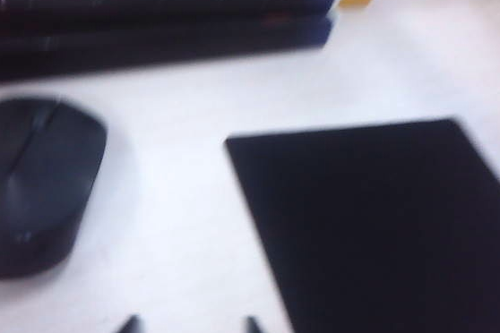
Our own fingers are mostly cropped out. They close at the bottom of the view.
How far is the black mouse beyond where the jaws currently end, along the gripper axis, in cm? Answer: Close to 7.6 cm.
Relative to the gripper, is the black mouse on the left? True or false? Answer: true
